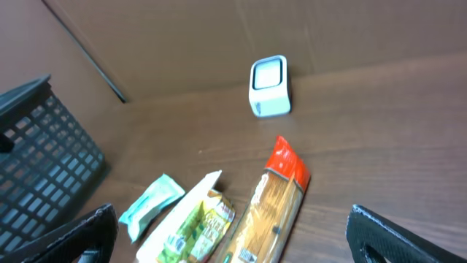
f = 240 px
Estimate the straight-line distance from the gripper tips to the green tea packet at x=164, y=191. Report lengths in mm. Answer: About 412 mm
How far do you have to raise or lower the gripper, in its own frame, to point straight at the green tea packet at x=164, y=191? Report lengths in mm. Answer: 236 mm down
